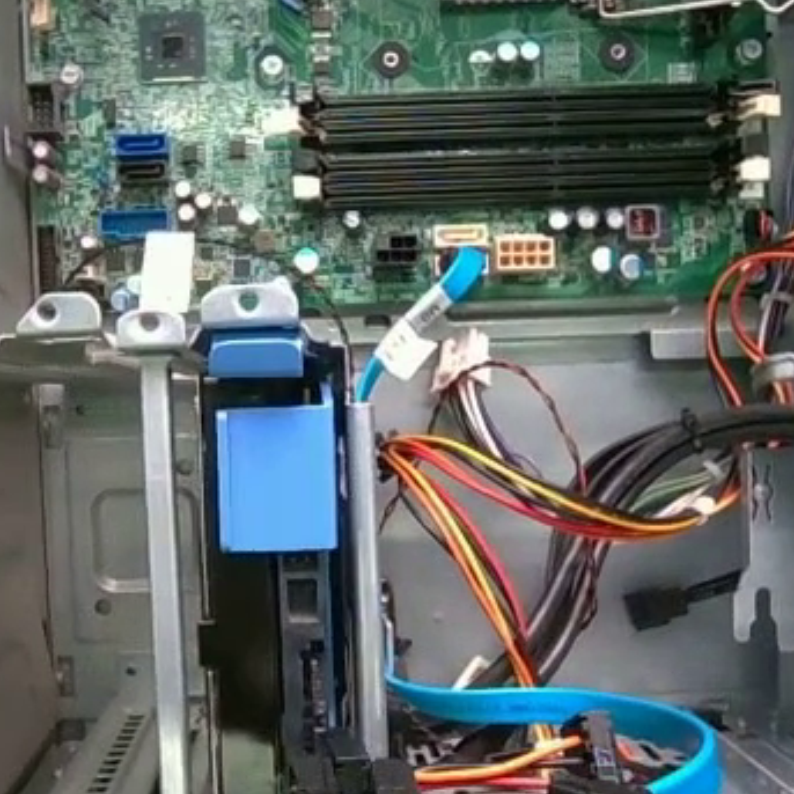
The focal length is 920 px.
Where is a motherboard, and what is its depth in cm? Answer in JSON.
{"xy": [355, 79], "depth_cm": 30.3}
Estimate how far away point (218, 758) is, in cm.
17.3
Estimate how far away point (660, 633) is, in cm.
32.7
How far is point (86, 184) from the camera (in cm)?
30.3
